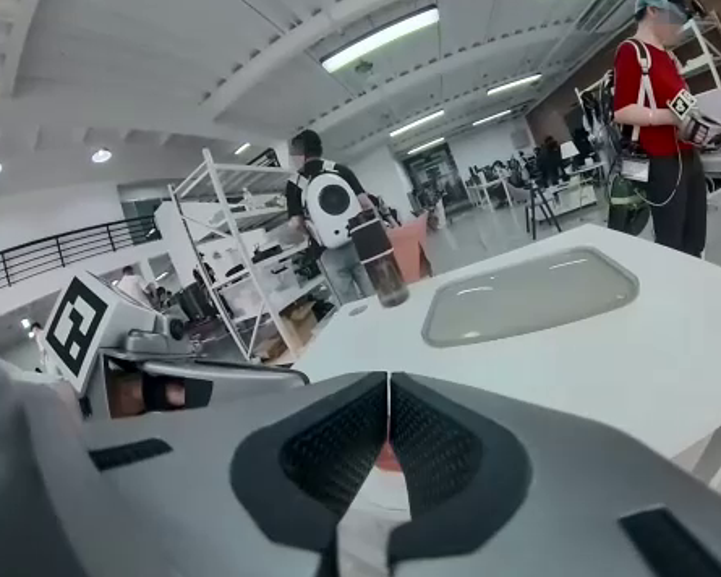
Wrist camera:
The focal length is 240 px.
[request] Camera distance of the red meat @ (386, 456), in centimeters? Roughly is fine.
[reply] It's 23 cm away.
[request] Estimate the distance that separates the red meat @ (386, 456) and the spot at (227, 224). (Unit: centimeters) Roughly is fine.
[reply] ~206 cm
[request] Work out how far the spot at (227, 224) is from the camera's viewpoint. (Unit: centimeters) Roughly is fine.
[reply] It's about 183 cm away.
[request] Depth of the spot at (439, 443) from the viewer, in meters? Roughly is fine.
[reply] Roughly 0.08 m.
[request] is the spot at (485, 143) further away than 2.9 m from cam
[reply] Yes
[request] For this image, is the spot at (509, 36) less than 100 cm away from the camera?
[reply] No
